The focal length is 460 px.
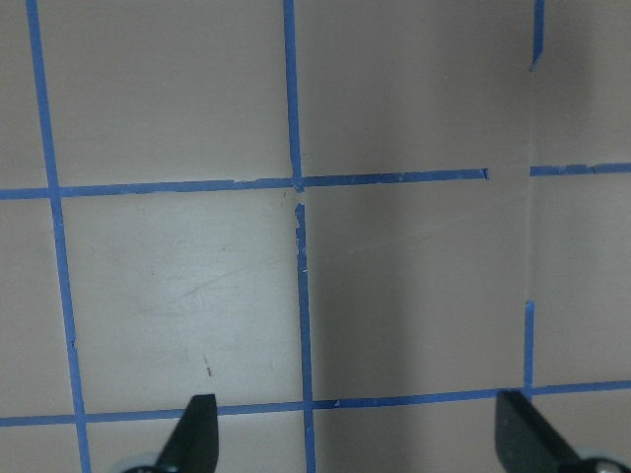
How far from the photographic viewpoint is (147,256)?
459 millimetres

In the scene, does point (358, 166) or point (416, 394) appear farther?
point (416, 394)

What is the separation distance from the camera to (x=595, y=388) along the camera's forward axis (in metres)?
0.500

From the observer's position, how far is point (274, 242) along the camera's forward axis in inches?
18.20

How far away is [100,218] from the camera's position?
1.480 ft

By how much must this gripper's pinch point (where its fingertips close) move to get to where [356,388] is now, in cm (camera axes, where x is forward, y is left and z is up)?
(32.8, -2.8, -10.3)

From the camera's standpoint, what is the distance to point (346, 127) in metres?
0.449

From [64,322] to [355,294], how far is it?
29.8cm

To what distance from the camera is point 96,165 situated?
1.457ft

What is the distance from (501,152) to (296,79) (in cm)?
21.6

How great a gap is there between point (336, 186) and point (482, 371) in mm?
253

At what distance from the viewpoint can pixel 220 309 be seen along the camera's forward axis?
47.0 cm

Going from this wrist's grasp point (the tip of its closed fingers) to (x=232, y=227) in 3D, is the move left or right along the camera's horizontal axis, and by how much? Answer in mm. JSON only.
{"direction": "left", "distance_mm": 99}

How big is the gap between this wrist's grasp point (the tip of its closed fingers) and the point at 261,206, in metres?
0.317

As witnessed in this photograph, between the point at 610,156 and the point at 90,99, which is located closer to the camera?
the point at 90,99

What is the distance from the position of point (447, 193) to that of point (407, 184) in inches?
1.63

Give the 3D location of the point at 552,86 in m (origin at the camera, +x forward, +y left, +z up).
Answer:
(0.452, -0.232, 0.151)

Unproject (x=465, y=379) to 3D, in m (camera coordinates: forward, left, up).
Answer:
(0.492, -0.159, -0.152)

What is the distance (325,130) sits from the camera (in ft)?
1.473

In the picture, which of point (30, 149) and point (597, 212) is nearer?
point (30, 149)

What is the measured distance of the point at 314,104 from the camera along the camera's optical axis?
0.445 m

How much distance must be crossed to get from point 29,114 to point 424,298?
429mm

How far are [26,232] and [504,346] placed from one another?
1.650 feet

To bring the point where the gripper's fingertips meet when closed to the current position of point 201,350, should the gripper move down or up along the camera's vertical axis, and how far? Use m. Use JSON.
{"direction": "down", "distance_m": 0.059}

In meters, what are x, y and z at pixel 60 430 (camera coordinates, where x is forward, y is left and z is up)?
(0.480, 0.272, -0.202)
